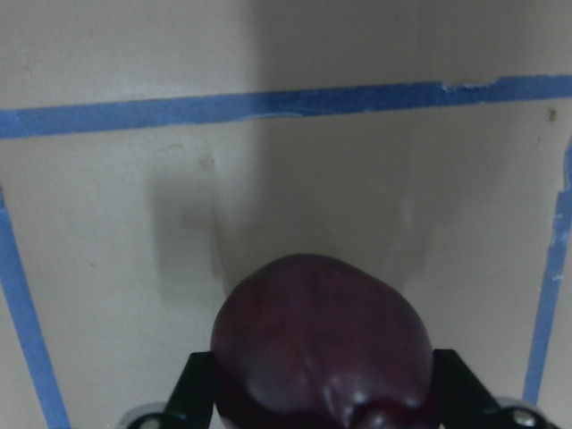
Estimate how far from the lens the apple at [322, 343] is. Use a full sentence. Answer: Looking through the camera, the apple at [322, 343] is about 12.9 centimeters away.
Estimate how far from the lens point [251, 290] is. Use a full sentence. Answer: Looking through the camera, point [251, 290] is about 15.0 centimeters away.
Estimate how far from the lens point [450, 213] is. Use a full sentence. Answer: Looking through the camera, point [450, 213] is about 18.1 centimeters away.
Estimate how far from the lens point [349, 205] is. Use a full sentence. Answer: Looking through the camera, point [349, 205] is about 17.3 centimeters away.
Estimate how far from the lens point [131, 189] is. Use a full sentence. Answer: Looking through the camera, point [131, 189] is about 15.9 centimeters away.
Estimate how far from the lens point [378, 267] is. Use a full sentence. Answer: Looking through the camera, point [378, 267] is about 18.5 centimeters away.
